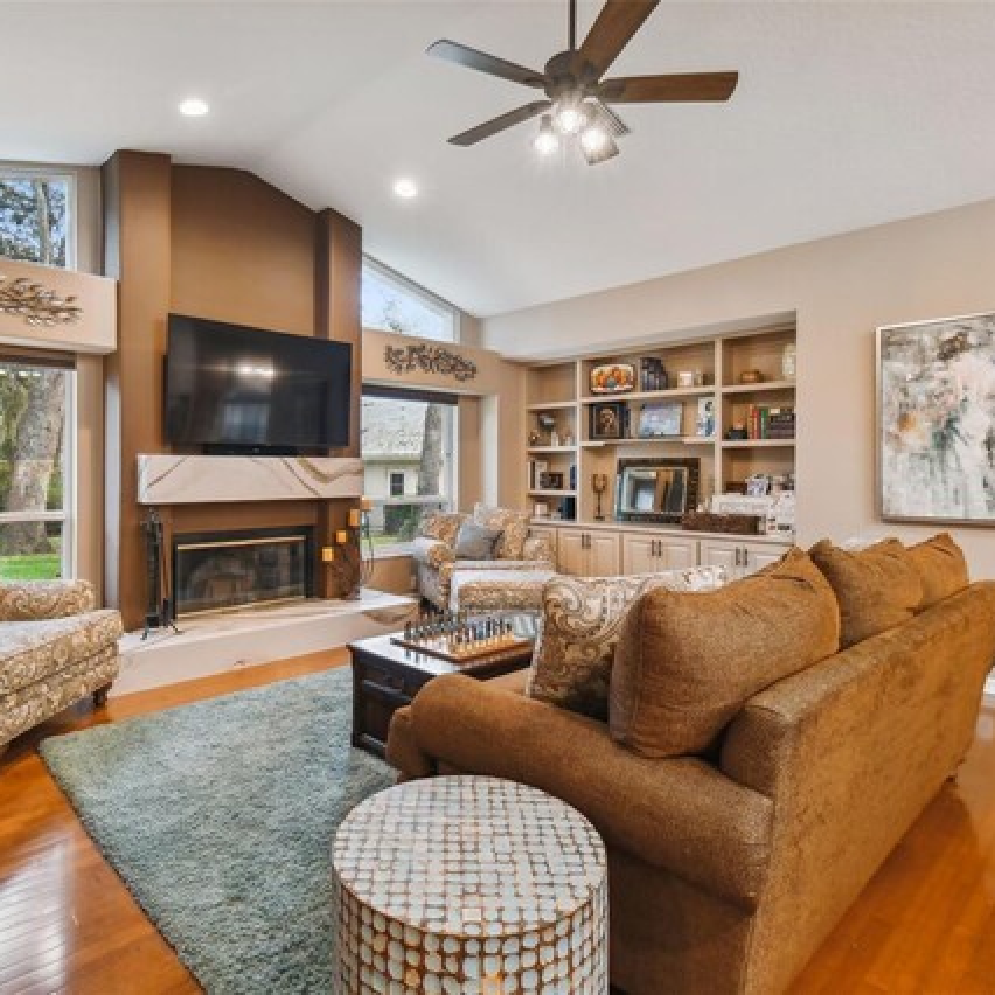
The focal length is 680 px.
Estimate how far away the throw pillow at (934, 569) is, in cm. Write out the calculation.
Opposite edges: (925, 538), (950, 597)
True span ~ 23.5 cm
Span in pixels = sqrt((950 - 925)**2 + (597 - 538)**2) = 64 px
Depth = focal length * true span / span in pixels = 680 * 23.5 / 64 = 249.7 cm
